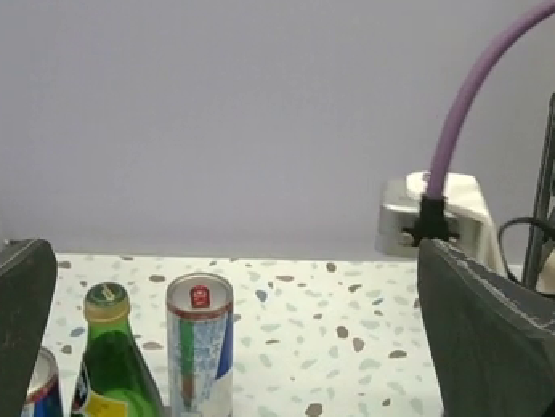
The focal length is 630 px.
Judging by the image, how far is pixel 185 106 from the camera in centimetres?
72.1

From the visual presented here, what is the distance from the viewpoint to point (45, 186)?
2.513 ft

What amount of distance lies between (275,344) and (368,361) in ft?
0.31

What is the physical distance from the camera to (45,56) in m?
0.69

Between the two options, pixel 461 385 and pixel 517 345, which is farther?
pixel 461 385

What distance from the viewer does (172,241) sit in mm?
803

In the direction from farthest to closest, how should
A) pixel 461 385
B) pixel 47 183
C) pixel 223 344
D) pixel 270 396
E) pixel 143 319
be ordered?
pixel 47 183, pixel 143 319, pixel 270 396, pixel 223 344, pixel 461 385

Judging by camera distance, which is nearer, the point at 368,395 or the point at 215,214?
the point at 368,395

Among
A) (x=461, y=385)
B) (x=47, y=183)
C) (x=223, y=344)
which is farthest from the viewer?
(x=47, y=183)

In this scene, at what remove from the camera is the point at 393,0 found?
66.8cm

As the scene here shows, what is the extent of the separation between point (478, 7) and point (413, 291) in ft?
1.08

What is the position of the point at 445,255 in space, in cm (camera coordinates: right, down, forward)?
(3.4, 1.0, 13.1)

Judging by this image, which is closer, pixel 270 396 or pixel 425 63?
pixel 270 396

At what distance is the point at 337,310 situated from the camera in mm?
697

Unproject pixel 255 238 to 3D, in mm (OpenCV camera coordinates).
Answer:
(-28, 36, 802)

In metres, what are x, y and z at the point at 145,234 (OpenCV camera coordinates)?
(-0.168, 0.033, 0.799)

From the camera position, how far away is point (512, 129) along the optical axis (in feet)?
2.41

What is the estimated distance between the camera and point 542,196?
53.3cm

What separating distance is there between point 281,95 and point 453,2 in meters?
0.22

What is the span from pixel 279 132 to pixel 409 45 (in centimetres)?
17.9

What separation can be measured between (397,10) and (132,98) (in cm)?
31.6

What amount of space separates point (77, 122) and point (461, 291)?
677 millimetres

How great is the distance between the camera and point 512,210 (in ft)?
2.57
